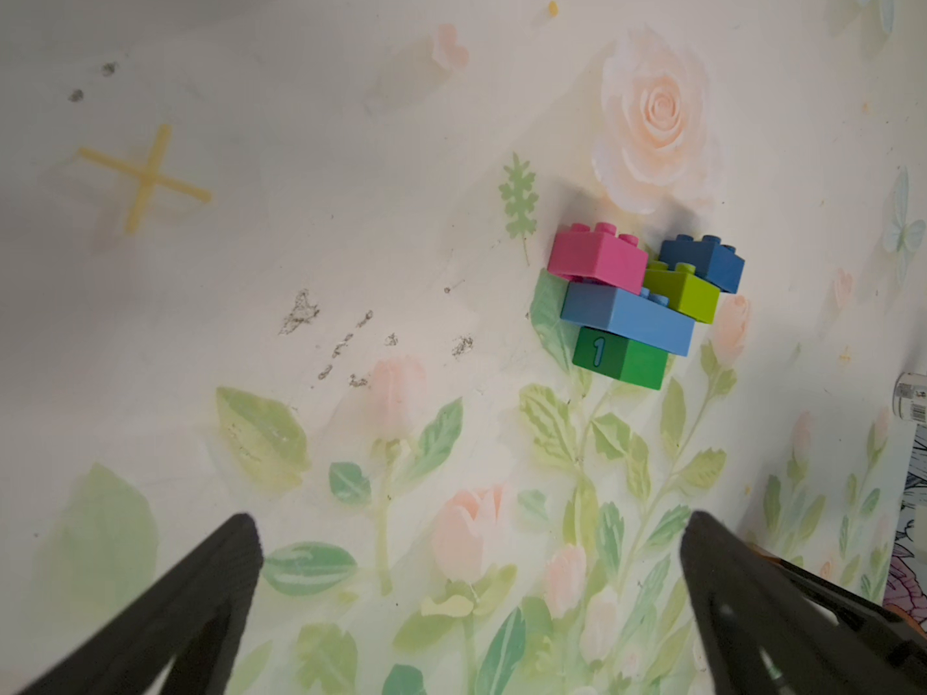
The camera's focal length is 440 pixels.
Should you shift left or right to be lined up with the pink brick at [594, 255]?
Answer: Right.
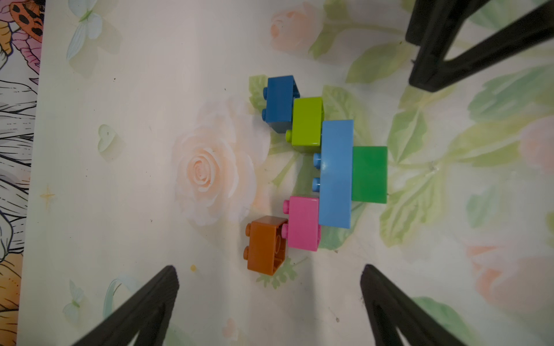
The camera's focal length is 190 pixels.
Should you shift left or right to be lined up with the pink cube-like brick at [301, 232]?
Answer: Right.
